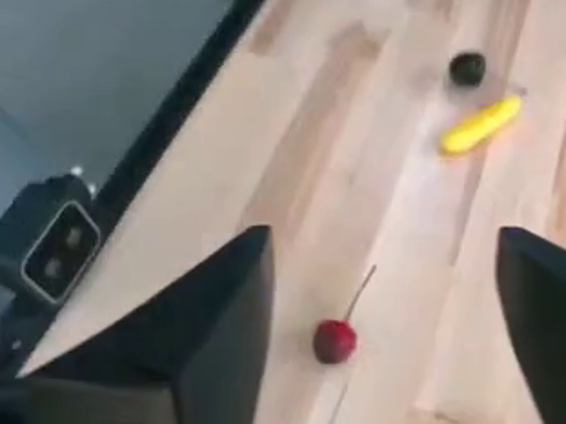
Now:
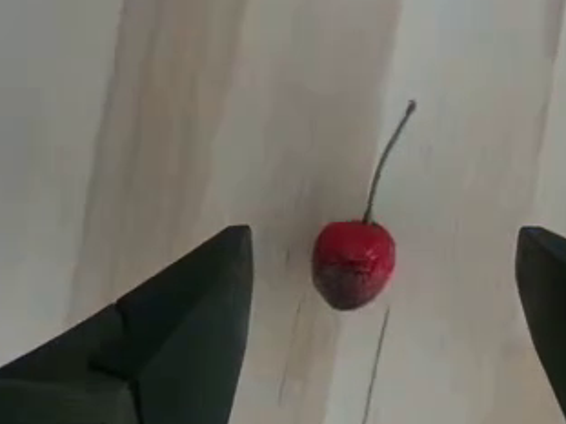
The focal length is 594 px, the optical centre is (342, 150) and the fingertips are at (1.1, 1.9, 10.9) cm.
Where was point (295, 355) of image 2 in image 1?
[290, 404]
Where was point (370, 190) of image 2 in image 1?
[349, 308]
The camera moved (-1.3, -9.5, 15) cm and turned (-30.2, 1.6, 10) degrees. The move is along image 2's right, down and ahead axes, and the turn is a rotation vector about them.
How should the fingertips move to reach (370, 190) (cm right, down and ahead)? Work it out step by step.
Match in image 1: (349, 308)
Lens distortion: small
Without the rotation = (349, 308) rotated by (30.2, -1.6, -10) degrees = (332, -13)
Shift in y = -13 - 190 = -203 px
Pixels from centre = -13 - 150 = -163 px
Depth = (focal length * move down - pixels from centre * move ahead) / shift = (594 * (-9.5) - (-163) * 15) / (-203) = (-5643 - (-2445)) / (-203) = -3198 / (-203) = 15.8 cm
Right of the camera = (x - centre x) * depth / focal length = (370 - 342) * 15.8 / 594 = 0.7 cm
Down from the camera = (y - centre y) * depth / focal length = (190 - 150) * 15.8 / 594 = 1.1 cm
From the fingertips = (right, down, depth) - fingertips = (0.7, 1.1, 15.8) - (1.1, 1.9, 10.9) = (-0.4, -0.8, 4.9) cm
Between the fingers? no
